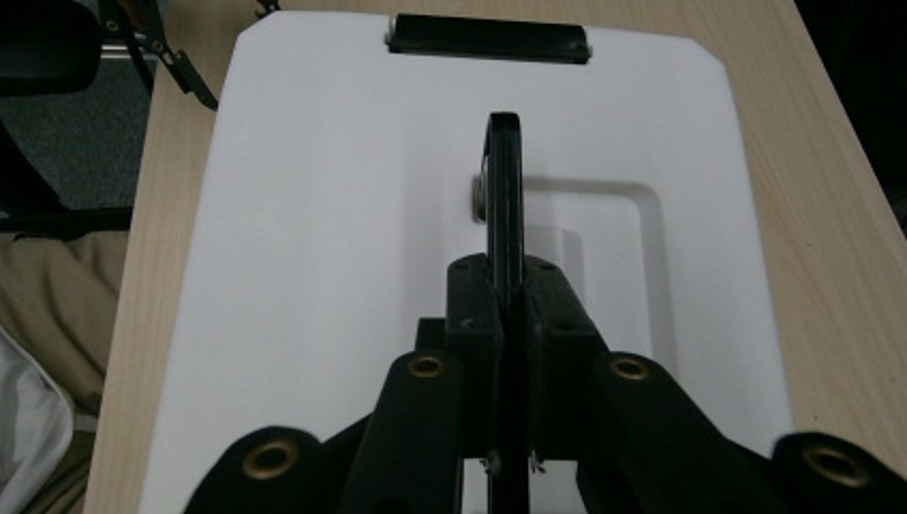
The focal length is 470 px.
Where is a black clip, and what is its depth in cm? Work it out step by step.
Pixel: (488, 37)
Opposite edges: (390, 33), (589, 45)
Span in the image = sqrt((589 - 390)**2 + (45 - 33)**2) = 199 px
True span ~ 6.8 cm
Distance from the camera = focal length * true span / span in the image = 470 * 6.8 / 199 = 16.1 cm
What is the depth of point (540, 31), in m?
0.16
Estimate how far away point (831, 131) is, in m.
0.41
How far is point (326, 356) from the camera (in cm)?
11.2
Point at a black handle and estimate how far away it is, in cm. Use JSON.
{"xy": [505, 193], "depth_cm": 10.1}
